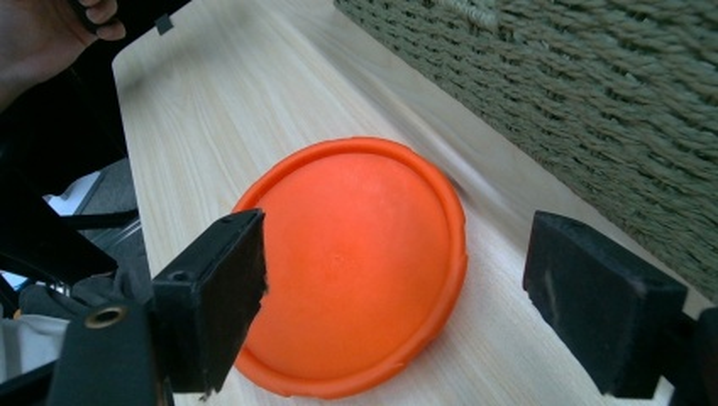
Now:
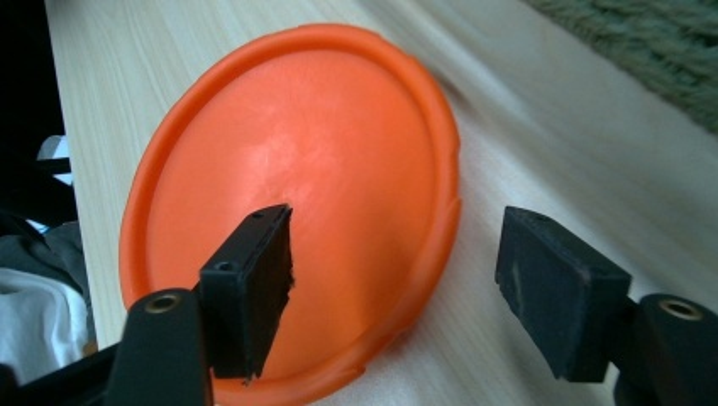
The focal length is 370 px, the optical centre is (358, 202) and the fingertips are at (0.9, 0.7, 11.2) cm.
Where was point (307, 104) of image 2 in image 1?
[354, 188]
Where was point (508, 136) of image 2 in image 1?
[495, 218]
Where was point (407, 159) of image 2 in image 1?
[429, 229]
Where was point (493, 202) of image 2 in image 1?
[488, 261]
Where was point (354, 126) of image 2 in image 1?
[390, 205]
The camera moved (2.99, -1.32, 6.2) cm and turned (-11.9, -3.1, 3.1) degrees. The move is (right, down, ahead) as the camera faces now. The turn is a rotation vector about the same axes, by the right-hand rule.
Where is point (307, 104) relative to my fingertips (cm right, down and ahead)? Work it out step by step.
In image 1: (354, 188)
Lens distortion: small
Corrected for the turn = (354, 188) rotated by (11.9, 3.1, -3.1) degrees = (371, 109)
Disparity in x = 371 - 307 = 64 px
Pixels from centre = 371 - 358 = 13 px
Depth = (focal length * move right - pixels from centre * move ahead) / disparity = (370 * 2.99 - 13 * 6.2) / 64 = (1106.3 - 80.6) / 64 = 1025.7 / 64 = 16.0 cm
Right of the camera = (x - centre x) * depth / focal length = (307 - 358) * 16.0 / 370 = -2.2 cm
Down from the camera = (y - centre y) * depth / focal length = (104 - 202) * 16.0 / 370 = -4.2 cm
From the fingertips = (right, down, depth) - fingertips = (-2.2, -4.2, 16.0) - (0.9, 0.7, 11.2) = (-3.1, -4.9, 4.8) cm
Between the fingers? no
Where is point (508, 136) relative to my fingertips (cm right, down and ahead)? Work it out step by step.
In image 1: (495, 218)
Lens distortion: small, but the point shifts too little to triangulate reliably
Depth by eye ≈ 12.8 cm
Right of the camera = (x - centre x) * depth / focal length = (508 - 358) * 12.8 / 370 = 5.2 cm
Down from the camera = (y - centre y) * depth / focal length = (136 - 202) * 12.8 / 370 = -2.3 cm
From the fingertips = (right, down, depth) - fingertips = (5.2, -2.3, 12.8) - (0.9, 0.7, 11.2) = (4.3, -3.0, 1.6) cm
Between the fingers? no
